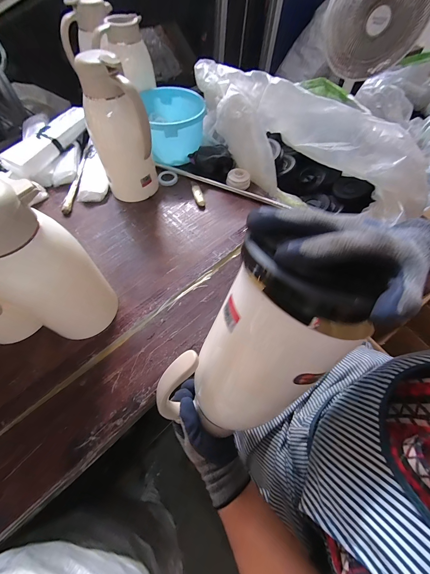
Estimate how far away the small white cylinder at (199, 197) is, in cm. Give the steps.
Endpoints: (195, 184), (201, 207)
Actual size ≈ 6.5 cm
Size in pixels = √((201 - 195)² + (207 - 184)²) = 24 px
Focal length ≈ 240 px
Distance = focal length · actual size / size in pixels = 240 · 6.5 / 24 = 65.0 cm
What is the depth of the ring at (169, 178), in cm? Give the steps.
Endpoints: (157, 178), (178, 178)
Actual size ≈ 5.8 cm
Size in pixels = 178 - 157 = 21 px
Distance = focal length · actual size / size in pixels = 240 · 5.8 / 21 = 66.3 cm
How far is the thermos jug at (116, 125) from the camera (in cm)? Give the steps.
Endpoints: (98, 49), (137, 202)
Actual size ≈ 36.1 cm
Size in pixels = √((137 - 98)² + (202 - 49)²) = 158 px
Distance = focal length · actual size / size in pixels = 240 · 36.1 / 158 = 54.8 cm
